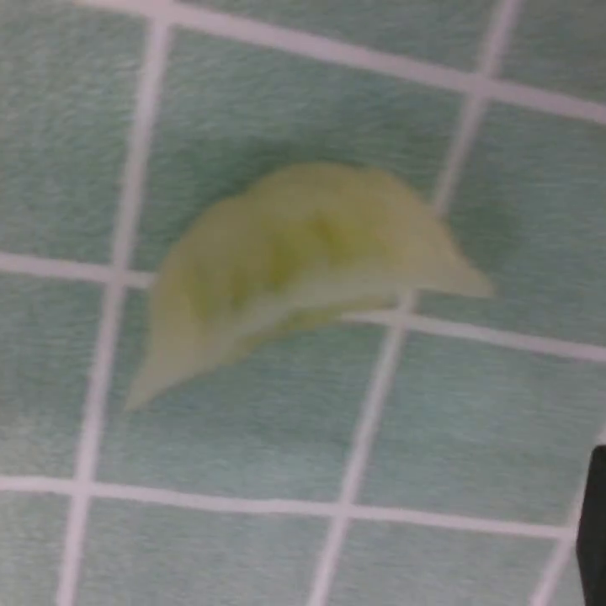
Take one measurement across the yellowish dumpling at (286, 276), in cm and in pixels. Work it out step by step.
Physical size ≈ 2.7 cm
Edge pixels: (256, 182), (303, 328)
Apparent size = sqrt((303 - 256)^2 + (328 - 182)^2) = 153 px
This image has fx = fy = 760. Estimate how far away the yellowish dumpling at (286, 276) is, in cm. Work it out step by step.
Depth = focal length * physical size / apparent size = 760 * 2.7 / 153 = 13.4 cm
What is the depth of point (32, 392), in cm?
13.5
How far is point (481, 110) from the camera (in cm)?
12.7
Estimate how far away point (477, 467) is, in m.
0.155
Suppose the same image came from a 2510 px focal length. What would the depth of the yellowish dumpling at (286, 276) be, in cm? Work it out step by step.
Depth = focal length * physical size / apparent size = 2510 * 2.7 / 153 = 44.3 cm
